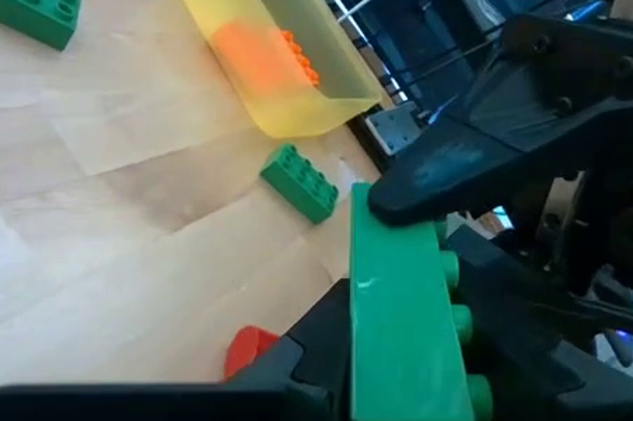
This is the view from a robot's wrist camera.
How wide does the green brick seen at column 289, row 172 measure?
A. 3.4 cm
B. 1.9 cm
A. 3.4 cm
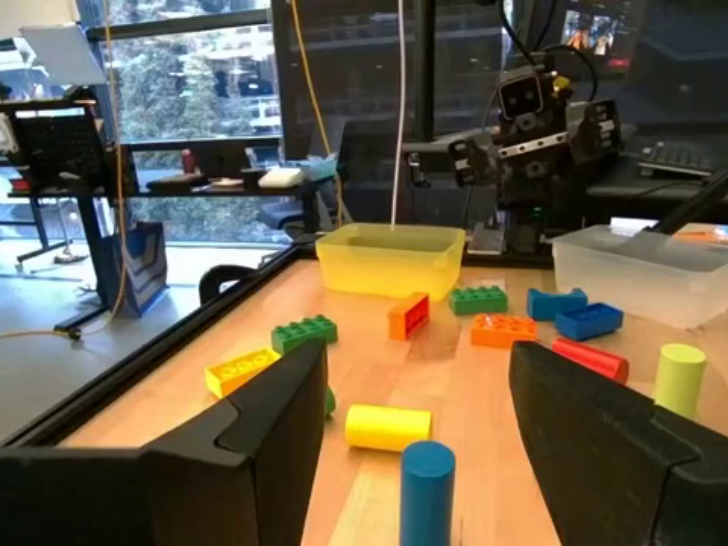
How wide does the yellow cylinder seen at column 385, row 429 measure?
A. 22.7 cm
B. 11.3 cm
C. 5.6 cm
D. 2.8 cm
D. 2.8 cm
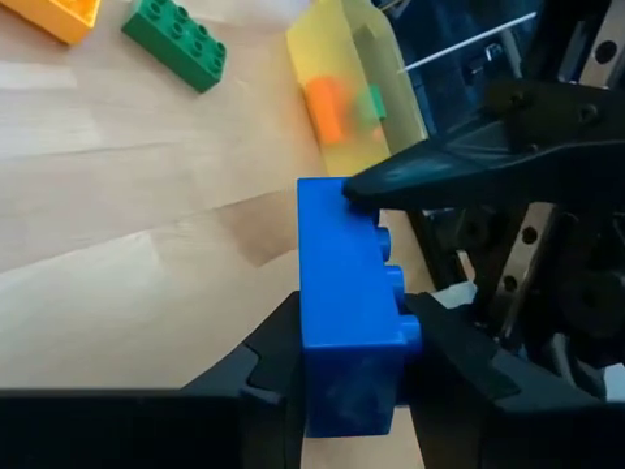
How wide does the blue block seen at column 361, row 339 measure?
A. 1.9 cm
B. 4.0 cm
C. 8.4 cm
A. 1.9 cm
